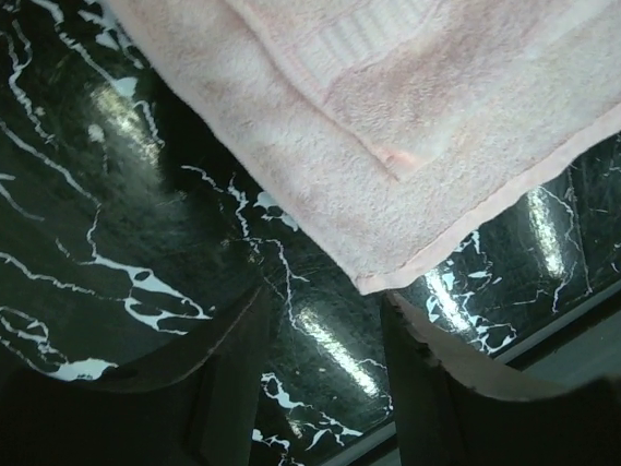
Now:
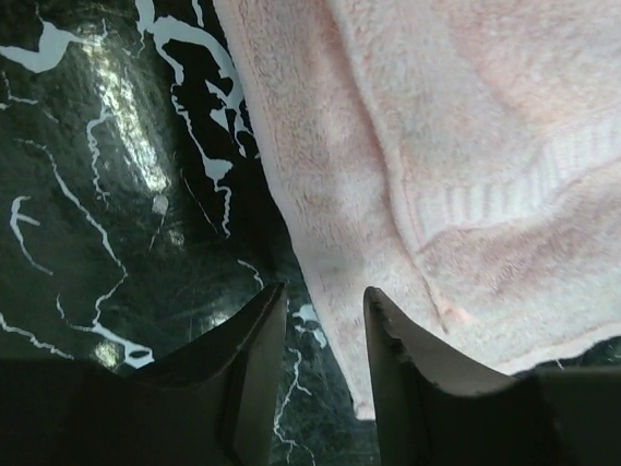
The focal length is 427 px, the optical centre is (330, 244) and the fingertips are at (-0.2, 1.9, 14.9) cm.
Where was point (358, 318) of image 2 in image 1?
[309, 189]
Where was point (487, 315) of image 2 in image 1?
[427, 150]
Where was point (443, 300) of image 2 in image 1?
[378, 148]
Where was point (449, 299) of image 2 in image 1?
[381, 144]
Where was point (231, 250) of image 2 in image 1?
[172, 157]
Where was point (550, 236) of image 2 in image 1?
[448, 49]
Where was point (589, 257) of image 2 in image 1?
[489, 52]
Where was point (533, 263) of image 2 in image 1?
[437, 78]
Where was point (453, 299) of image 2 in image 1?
[381, 141]
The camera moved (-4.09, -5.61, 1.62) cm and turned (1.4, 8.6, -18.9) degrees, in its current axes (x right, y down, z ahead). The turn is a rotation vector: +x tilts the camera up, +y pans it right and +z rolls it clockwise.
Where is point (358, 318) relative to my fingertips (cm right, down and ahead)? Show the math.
Match in image 1: (309, 189)
Lens distortion: small
Corrected for the turn = (309, 189) rotated by (-1.4, -8.6, 18.9) degrees = (263, 184)
Disparity in y = 184 - 318 = -134 px
Pixels from centre = 184 - 244 = -60 px
Depth = (focal length * move down - pixels from centre * move ahead) / disparity = (427 * (-5.61) - (-60) * 1.62) / (-134) = (-2395.47 - (-97.2)) / (-134) = -2298.27 / (-134) = 17.2 cm
Right of the camera = (x - centre x) * depth / focal length = (358 - 330) * 17.2 / 427 = 1.1 cm
Down from the camera = (y - centre y) * depth / focal length = (318 - 244) * 17.2 / 427 = 3.0 cm
From the fingertips = (right, down, depth) - fingertips = (1.1, 3.0, 17.2) - (-0.2, 1.9, 14.9) = (1.3, 1.1, 2.3) cm
Is that point where the fingertips would close? no
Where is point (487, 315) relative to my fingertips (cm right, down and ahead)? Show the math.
Match in image 1: (427, 150)
Lens distortion: small
Corrected for the turn = (427, 150) rotated by (-1.4, -8.6, 18.9) degrees = (385, 188)
Disparity in y = 188 - 315 = -127 px
Pixels from centre = 188 - 244 = -56 px
Depth = (focal length * move down - pixels from centre * move ahead) / disparity = (427 * (-5.61) - (-56) * 1.62) / (-127) = (-2395.47 - (-90.72)) / (-127) = -2304.75 / (-127) = 18.1 cm
Right of the camera = (x - centre x) * depth / focal length = (487 - 330) * 18.1 / 427 = 6.7 cm
Down from the camera = (y - centre y) * depth / focal length = (315 - 244) * 18.1 / 427 = 3.0 cm
From the fingertips = (right, down, depth) - fingertips = (6.7, 3.0, 18.1) - (-0.2, 1.9, 14.9) = (6.9, 1.1, 3.2) cm
Is that point where the fingertips would close? no
